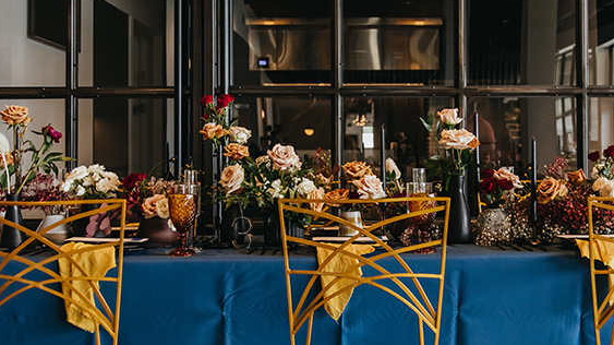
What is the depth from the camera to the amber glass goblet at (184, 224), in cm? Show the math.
Edges: (183, 183), (183, 256)
Physical size across the line of sight ≈ 23.9 cm
Size in pixels = 256 - 183 = 73 px
Focal length ≈ 750 px
Depth = focal length · physical size / size in pixels = 750 · 23.9 / 73 = 245.5 cm
